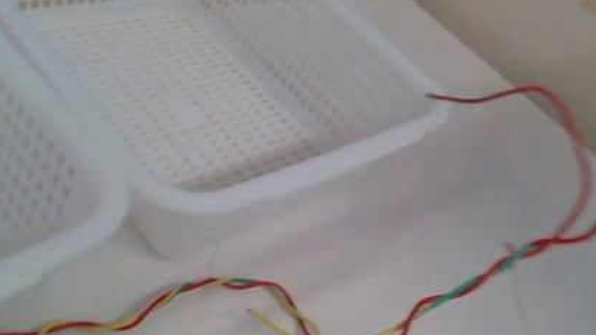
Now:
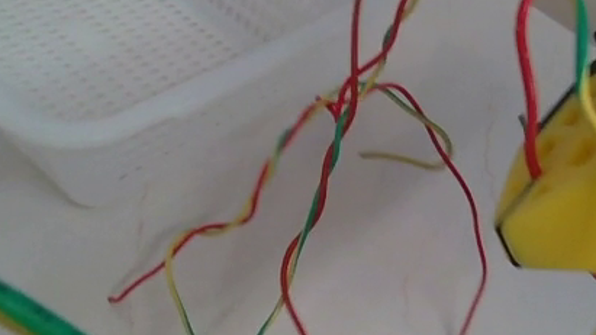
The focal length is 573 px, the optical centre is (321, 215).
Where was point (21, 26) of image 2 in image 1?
[126, 89]
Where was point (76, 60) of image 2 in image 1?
[168, 125]
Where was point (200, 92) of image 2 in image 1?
[290, 180]
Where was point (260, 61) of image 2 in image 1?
[340, 160]
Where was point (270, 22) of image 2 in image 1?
[339, 117]
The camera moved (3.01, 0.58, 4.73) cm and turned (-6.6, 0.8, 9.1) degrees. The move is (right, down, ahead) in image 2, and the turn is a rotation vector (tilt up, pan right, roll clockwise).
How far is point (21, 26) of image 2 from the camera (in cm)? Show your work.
Same point in image 1: (126, 89)
Lens distortion: small
With the camera's turn undone = (126, 89) rotated by (6.6, -0.8, -9.1) degrees = (88, 52)
Disparity in x = 88 − 21 = 67 px
Pixels from centre = 88 − 321 = -233 px
Depth = (focal length × move right − pixels from centre × move ahead) ÷ disparity = (573 × 3.01 − (-233) × 4.73) ÷ 67 = (1724.73 − (-1102.09)) ÷ 67 = 2826.82 ÷ 67 = 42.2 cm
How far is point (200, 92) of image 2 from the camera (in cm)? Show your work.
Same point in image 1: (290, 180)
Lens distortion: small
With the camera's turn undone = (290, 180) rotated by (6.6, -0.8, -9.1) degrees = (271, 119)
Disparity in x = 271 − 200 = 71 px
Pixels from centre = 271 − 321 = -50 px
Depth = (focal length × move right − pixels from centre × move ahead) ÷ disparity = (573 × 3.01 − (-50) × 4.73) ÷ 71 = (1724.73 − (-236.5)) ÷ 71 = 1961.23 ÷ 71 = 27.6 cm
